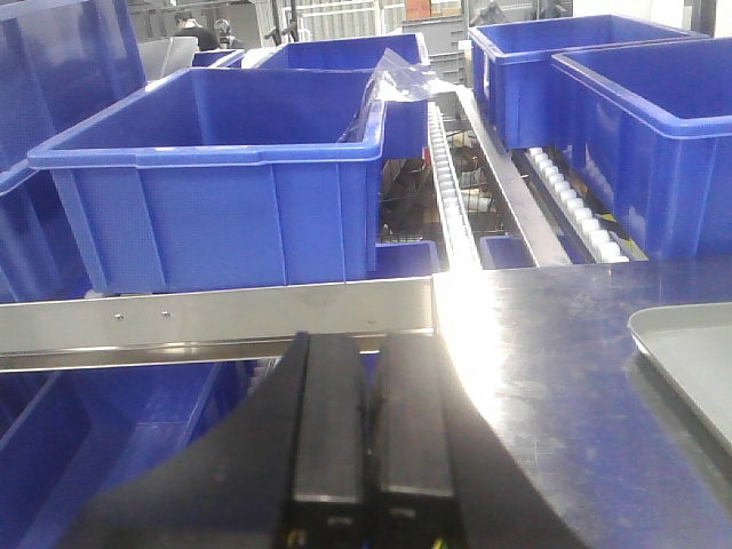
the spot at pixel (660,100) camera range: 36.1 inches
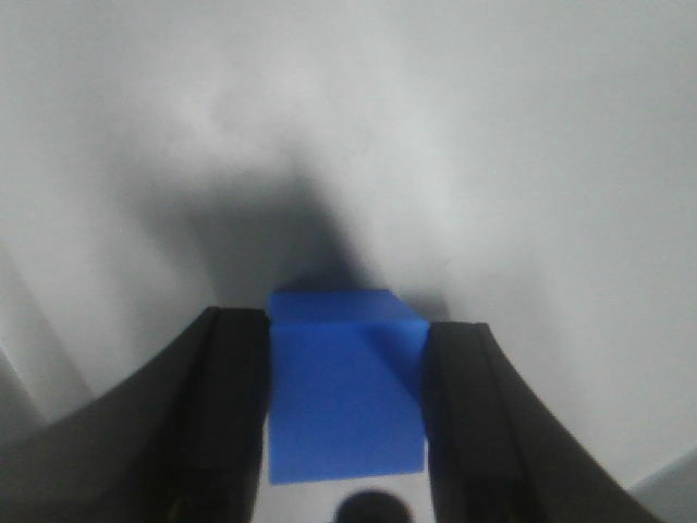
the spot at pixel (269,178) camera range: 5.8 inches
